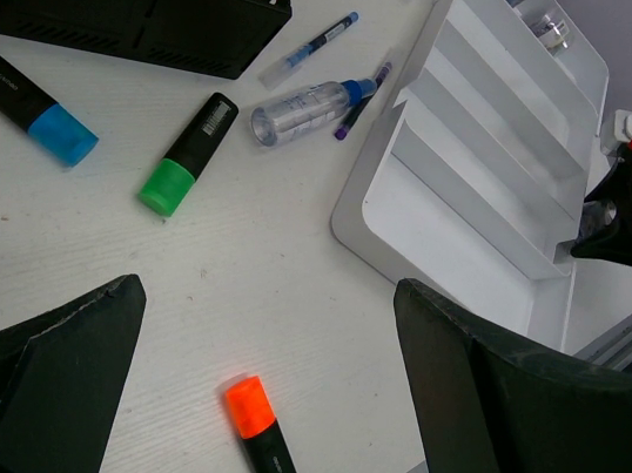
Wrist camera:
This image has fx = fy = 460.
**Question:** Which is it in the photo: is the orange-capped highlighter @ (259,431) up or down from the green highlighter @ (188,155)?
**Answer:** down

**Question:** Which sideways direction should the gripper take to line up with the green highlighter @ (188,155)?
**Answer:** left

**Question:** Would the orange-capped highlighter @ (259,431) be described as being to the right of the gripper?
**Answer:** no

